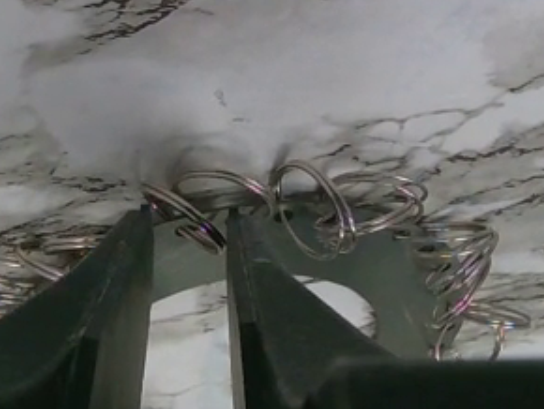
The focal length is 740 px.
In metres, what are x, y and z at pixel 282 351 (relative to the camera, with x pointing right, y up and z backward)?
(0.001, -0.015, -0.080)

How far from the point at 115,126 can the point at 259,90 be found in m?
0.030

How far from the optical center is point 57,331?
0.279 ft

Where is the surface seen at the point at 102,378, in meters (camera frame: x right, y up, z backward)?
(-0.019, -0.019, -0.083)

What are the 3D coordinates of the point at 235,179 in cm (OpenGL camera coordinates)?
(-0.8, 0.6, -16.1)

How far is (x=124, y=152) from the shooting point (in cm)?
15.0

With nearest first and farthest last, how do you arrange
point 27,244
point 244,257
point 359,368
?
point 359,368
point 244,257
point 27,244

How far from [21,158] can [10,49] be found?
1.07 inches

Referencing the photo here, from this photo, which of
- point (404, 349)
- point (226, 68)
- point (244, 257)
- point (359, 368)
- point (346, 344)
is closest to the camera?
point (359, 368)

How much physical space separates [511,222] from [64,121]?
0.396 ft

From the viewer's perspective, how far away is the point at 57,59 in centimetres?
12.8

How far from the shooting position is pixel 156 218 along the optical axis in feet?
0.540

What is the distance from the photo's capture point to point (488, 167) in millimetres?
179

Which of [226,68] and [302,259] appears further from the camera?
[302,259]

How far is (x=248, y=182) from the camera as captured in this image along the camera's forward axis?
163mm

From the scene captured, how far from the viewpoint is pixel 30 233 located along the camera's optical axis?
16.3 centimetres

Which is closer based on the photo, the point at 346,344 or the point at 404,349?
the point at 346,344

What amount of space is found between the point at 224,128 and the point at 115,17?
0.117ft

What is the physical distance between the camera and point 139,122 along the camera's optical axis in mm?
144

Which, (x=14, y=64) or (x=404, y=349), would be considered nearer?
(x=14, y=64)

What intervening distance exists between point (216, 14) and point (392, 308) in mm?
115

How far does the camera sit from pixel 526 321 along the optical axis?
24.3cm
